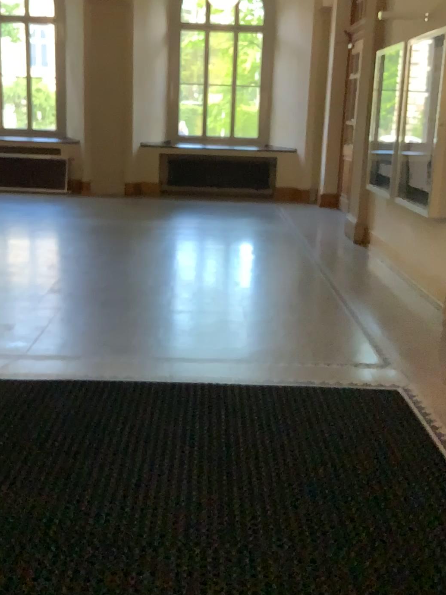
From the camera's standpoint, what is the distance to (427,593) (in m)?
2.30

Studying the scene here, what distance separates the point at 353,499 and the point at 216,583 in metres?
0.76

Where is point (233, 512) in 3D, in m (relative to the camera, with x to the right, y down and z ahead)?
(0.04, 0.81, 2.68)

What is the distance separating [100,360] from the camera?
4.18 meters

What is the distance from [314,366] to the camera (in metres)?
4.21

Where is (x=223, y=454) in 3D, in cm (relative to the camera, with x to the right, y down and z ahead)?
(0, 69, 312)

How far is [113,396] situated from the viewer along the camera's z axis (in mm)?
3705

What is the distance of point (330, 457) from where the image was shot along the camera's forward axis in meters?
3.13

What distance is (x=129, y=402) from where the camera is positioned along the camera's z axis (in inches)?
143

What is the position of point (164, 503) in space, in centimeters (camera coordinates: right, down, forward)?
(-22, 79, 273)

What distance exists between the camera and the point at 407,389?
154 inches

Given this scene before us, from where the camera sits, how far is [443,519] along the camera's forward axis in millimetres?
2711

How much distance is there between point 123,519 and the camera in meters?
2.62
